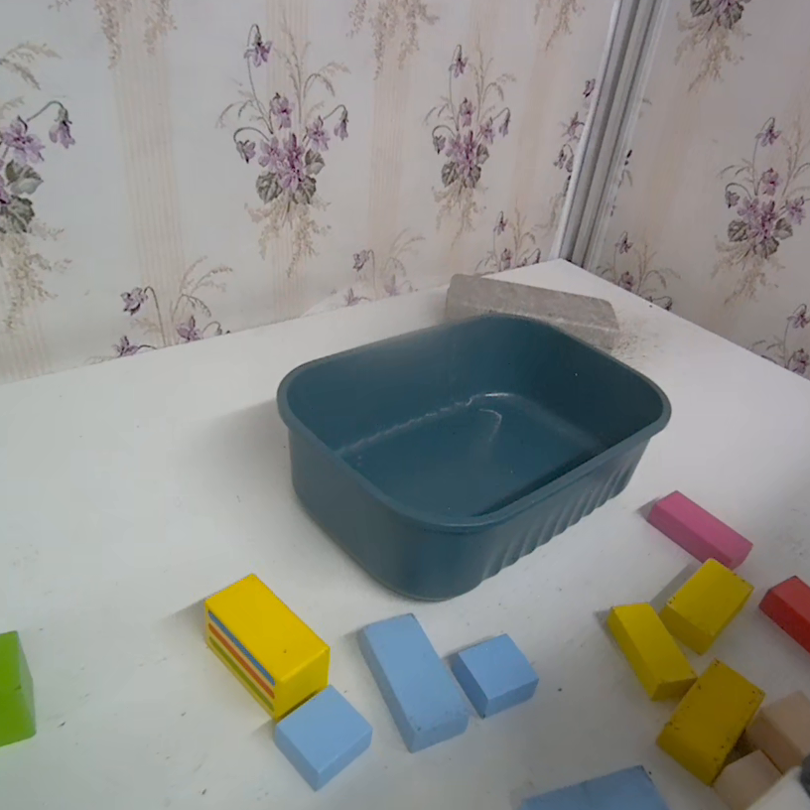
Q1. Tell me the distance from the camera to the yellow block near (x=263, y=641). Measure in centimeters. Use a full sentence.
A1. The camera is separated from the yellow block near (x=263, y=641) by 29.4 cm.

Q2. How long do you think the yellow block near (x=263, y=641) is (centimeters)? Use a full sentence.
A2. Measured along its longest side, the yellow block near (x=263, y=641) is about 6.2 cm.

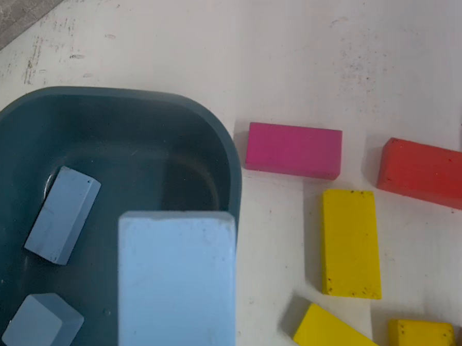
Q3. Tell me the distance from the camera to the blue cube near (x=47, y=323). Measure in centimeters. Use a full sentence.
A3. The camera is separated from the blue cube near (x=47, y=323) by 21.0 cm.

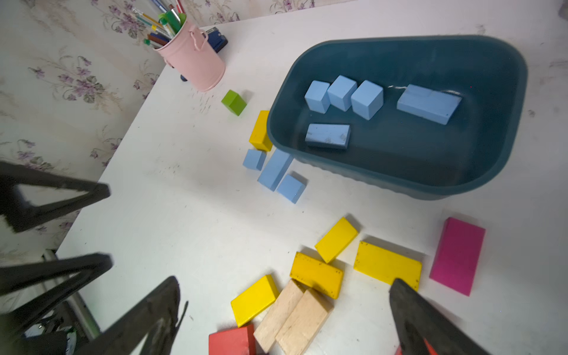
Q4. Tell me the distance from the camera to the red block near (x=233, y=342). Measure in centimeters. Use a full sentence.
A4. The camera is separated from the red block near (x=233, y=342) by 24.2 cm.

